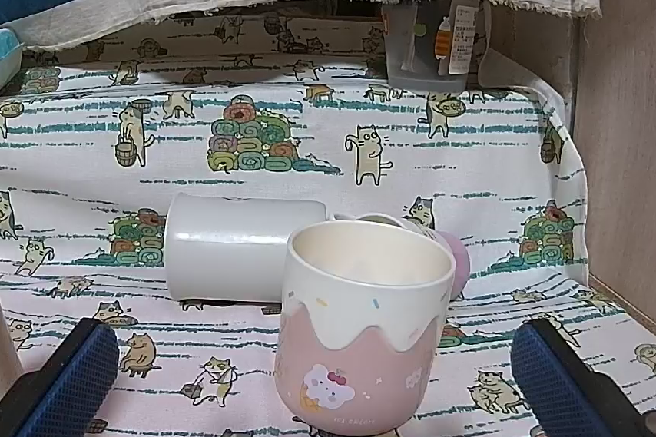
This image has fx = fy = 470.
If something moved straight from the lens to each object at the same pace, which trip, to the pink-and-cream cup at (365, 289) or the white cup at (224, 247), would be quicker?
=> the pink-and-cream cup
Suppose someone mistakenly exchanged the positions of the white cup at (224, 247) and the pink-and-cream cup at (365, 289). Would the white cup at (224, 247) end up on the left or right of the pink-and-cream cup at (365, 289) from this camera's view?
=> right
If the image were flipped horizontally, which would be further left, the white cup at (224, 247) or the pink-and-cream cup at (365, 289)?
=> the pink-and-cream cup
